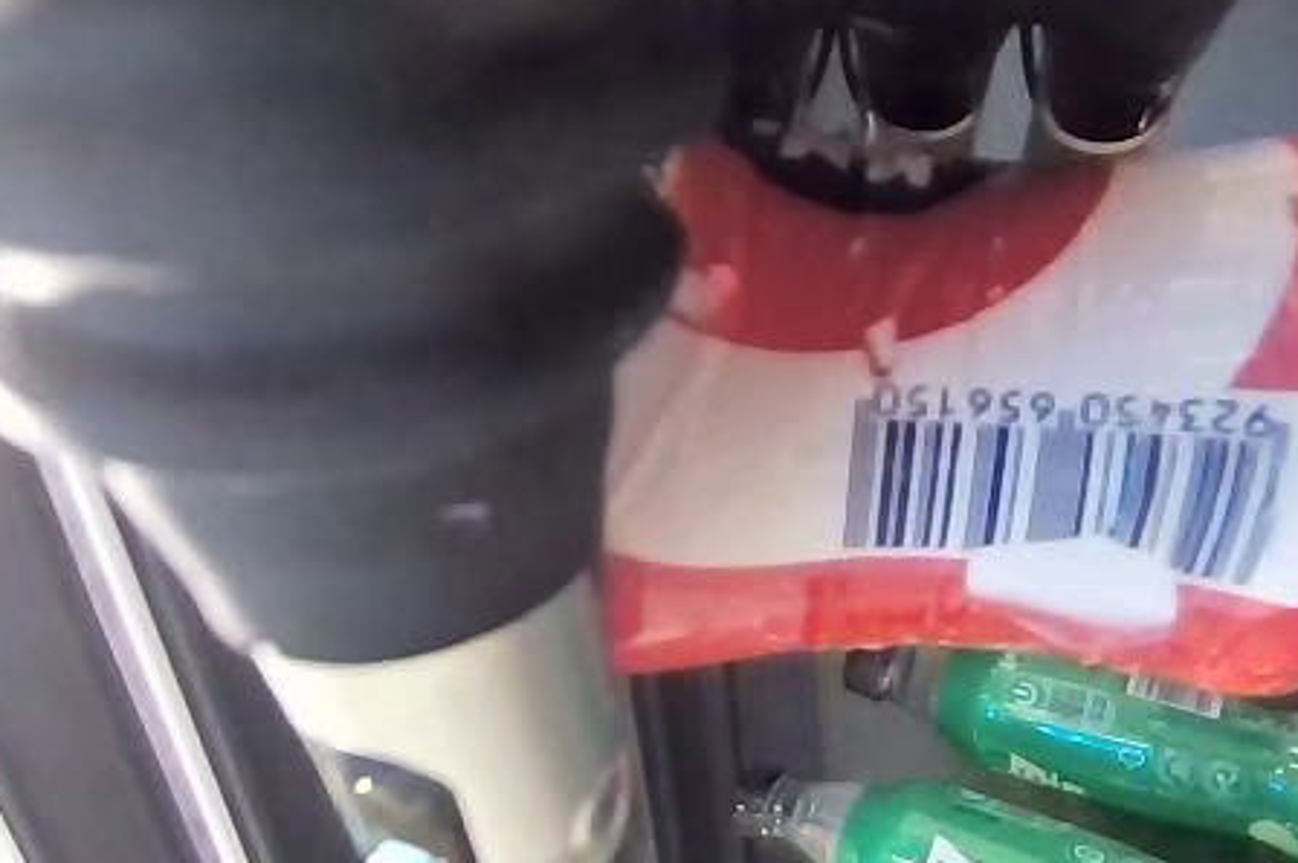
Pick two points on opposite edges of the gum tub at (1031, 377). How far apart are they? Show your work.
True size ≈ 4.9 cm
Endpoints: (1031, 169), (1031, 644)
Size in pixels = 644 - 169 = 475 px
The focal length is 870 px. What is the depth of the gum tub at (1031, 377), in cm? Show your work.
Distance from the camera = focal length * true size / size in pixels = 870 * 4.9 / 475 = 9.0 cm
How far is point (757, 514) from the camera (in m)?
0.09
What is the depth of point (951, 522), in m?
0.09
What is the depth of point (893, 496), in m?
0.09
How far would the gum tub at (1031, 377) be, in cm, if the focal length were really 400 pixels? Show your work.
Distance from the camera = focal length * true size / size in pixels = 400 * 4.9 / 475 = 4.1 cm
